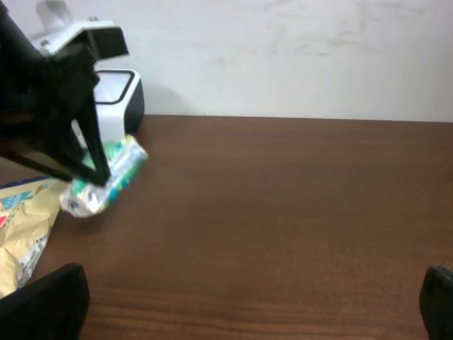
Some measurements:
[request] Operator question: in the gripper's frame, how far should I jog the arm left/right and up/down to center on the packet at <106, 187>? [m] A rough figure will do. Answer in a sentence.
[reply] In the gripper's own frame, pointing the fingers straight at the packet at <106, 187> calls for a shift of 0.12 m to the left and 0.07 m down.
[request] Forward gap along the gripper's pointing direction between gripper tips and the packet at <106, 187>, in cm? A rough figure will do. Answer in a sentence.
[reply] The axial distance from the jaws to the packet at <106, 187> is 17 cm.
